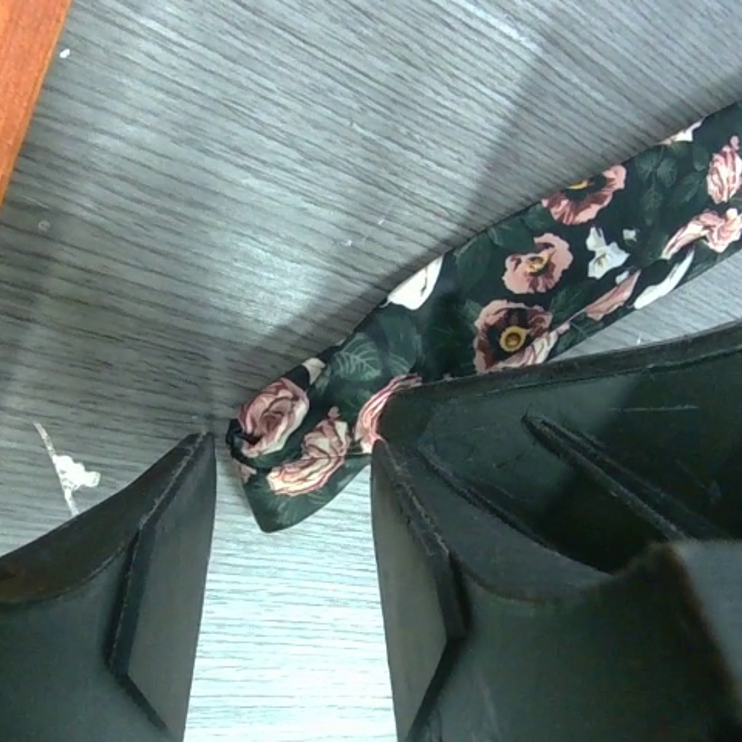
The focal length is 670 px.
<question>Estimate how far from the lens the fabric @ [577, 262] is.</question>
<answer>16.9 cm</answer>
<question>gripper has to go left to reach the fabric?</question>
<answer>no</answer>
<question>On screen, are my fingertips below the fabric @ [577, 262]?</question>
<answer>yes</answer>
